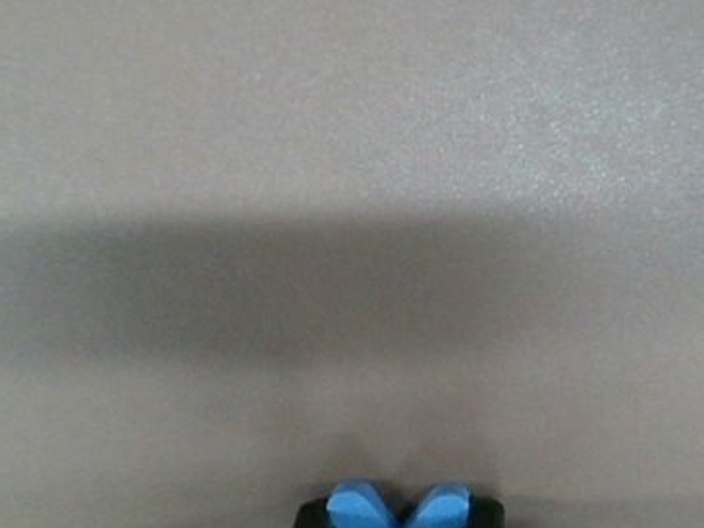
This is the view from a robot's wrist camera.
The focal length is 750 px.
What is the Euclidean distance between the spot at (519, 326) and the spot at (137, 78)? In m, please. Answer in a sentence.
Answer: The actual distance between the spot at (519, 326) and the spot at (137, 78) is close to 0.09 m.
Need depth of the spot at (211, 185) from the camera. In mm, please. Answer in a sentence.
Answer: Relative to the camera, the spot at (211, 185) sits at a depth of 152 mm.
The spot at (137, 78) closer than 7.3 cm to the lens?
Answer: No.
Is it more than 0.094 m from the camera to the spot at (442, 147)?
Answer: Yes.
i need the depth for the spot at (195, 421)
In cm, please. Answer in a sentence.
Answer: In this image, the depth of the spot at (195, 421) is roughly 16 cm.
